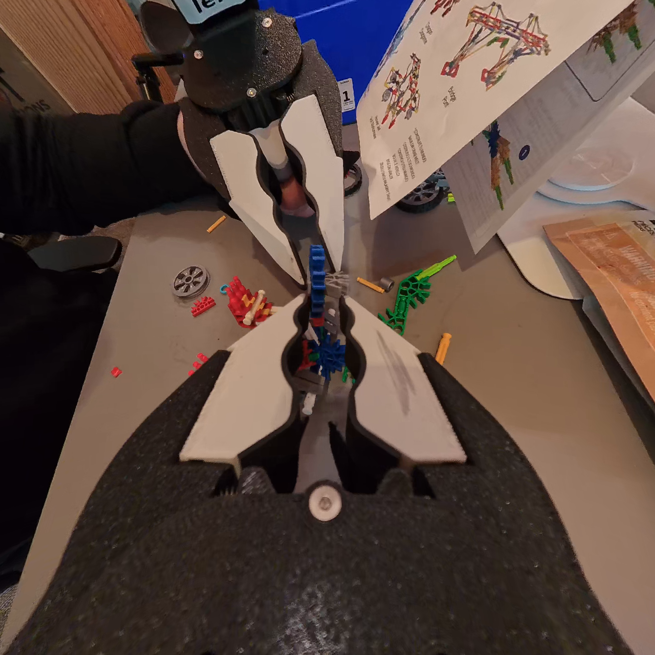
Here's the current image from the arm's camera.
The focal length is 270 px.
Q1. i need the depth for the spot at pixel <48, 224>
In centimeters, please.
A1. roughly 30.9 cm

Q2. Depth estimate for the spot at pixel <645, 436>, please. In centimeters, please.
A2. roughly 14.9 cm

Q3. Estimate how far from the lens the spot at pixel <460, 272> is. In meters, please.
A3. roughly 0.217 m

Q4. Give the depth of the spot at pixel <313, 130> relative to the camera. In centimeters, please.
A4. roughly 15.5 cm

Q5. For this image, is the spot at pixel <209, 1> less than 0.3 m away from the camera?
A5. yep

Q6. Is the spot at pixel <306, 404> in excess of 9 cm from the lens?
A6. yep

